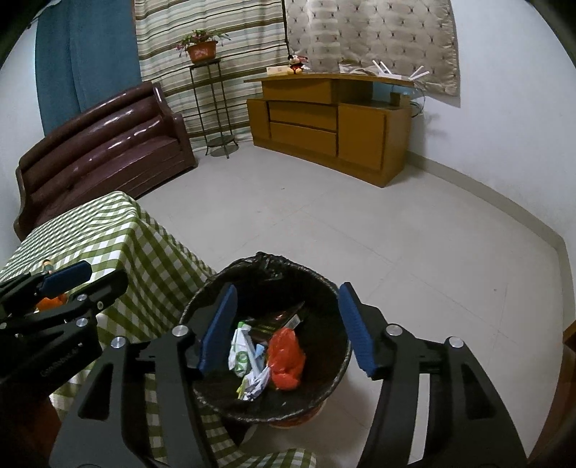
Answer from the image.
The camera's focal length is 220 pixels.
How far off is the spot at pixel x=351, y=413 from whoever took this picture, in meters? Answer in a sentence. Seen from the camera, the spot at pixel x=351, y=413 lies at a depth of 0.43 meters.
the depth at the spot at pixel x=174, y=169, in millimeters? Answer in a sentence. The distance from the camera to the spot at pixel x=174, y=169 is 1576 millimeters.
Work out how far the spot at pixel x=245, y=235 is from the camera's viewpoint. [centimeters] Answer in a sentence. The range from the camera to the spot at pixel x=245, y=235 is 102 centimeters.
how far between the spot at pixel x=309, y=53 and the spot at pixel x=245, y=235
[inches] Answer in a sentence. As the crow flies, the spot at pixel x=309, y=53 to the spot at pixel x=245, y=235 is 62 inches.
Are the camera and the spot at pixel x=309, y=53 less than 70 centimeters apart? no
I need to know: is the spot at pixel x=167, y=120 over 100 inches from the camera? no
